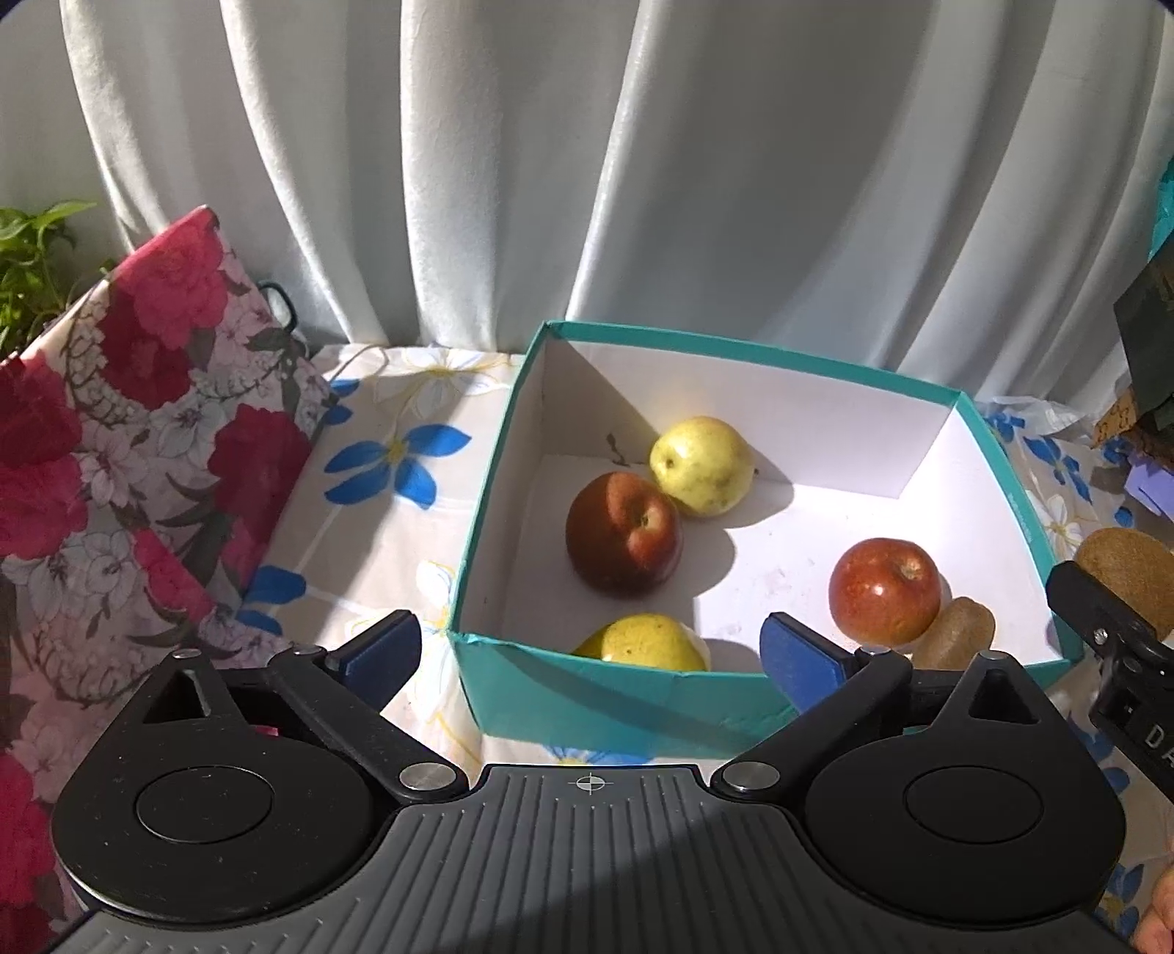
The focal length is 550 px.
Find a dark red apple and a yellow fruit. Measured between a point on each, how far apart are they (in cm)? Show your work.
Dark red apple: at (625, 541), depth ≈ 28.2 cm
Yellow fruit: at (698, 461), depth ≈ 31.9 cm
Difference in the image plane ≈ 6.3 cm
Depth difference = 31.9 - 28.2 = 3.7 cm
Total distance = sqrt(difference in the image plane^2 + depth difference^2) = sqrt(6.3^2 + 3.7^2) = 7.3 cm
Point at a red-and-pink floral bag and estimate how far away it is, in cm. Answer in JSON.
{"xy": [161, 422], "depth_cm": 24.9}
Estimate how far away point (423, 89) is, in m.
0.28
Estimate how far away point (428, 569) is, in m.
0.31
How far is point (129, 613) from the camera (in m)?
0.20
